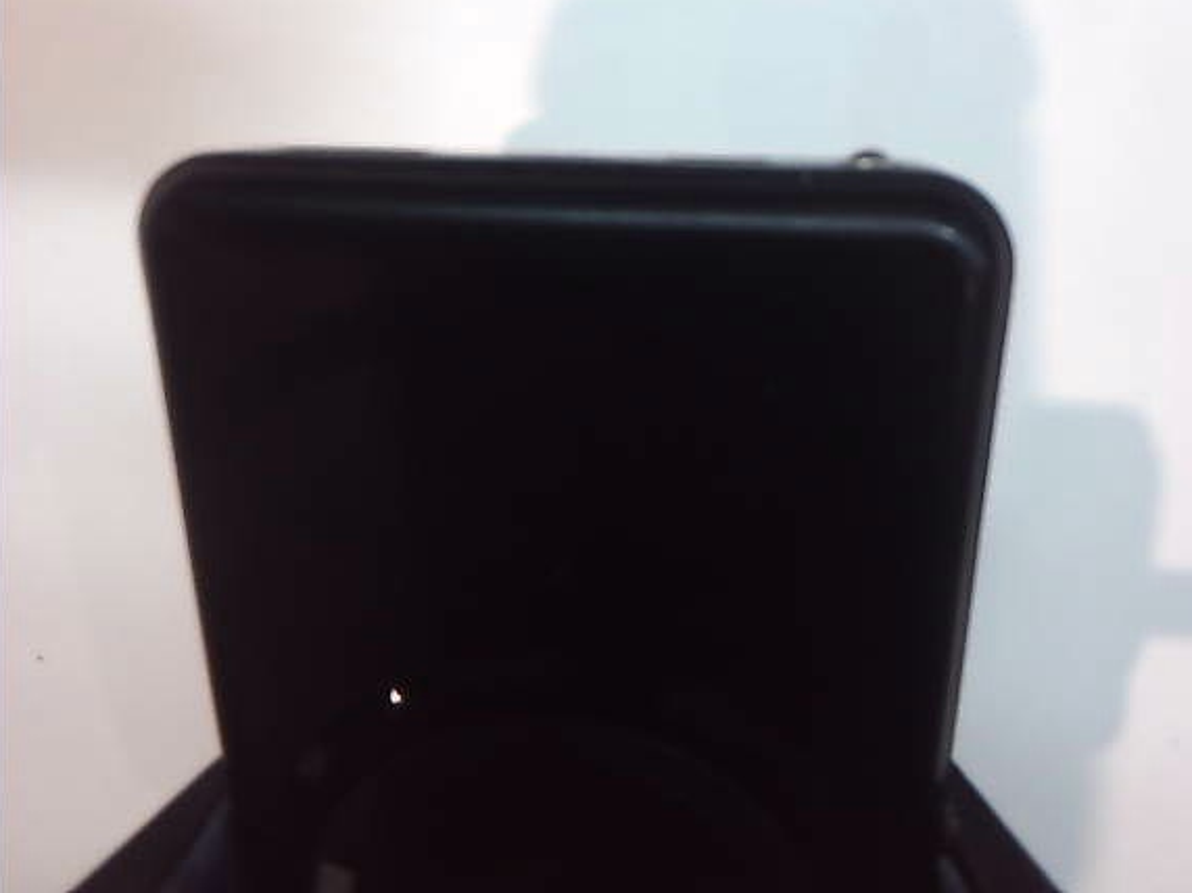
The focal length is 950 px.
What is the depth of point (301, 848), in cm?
8.3
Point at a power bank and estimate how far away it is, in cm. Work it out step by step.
Pixel: (579, 476)
Opposite edges: (186, 521), (980, 521)
Span in pixels = 980 - 186 = 794 px
Real span ~ 6.5 cm
Depth = focal length * real span / span in pixels = 950 * 6.5 / 794 = 7.8 cm
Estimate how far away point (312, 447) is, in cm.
7.7
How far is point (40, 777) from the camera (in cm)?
19.3
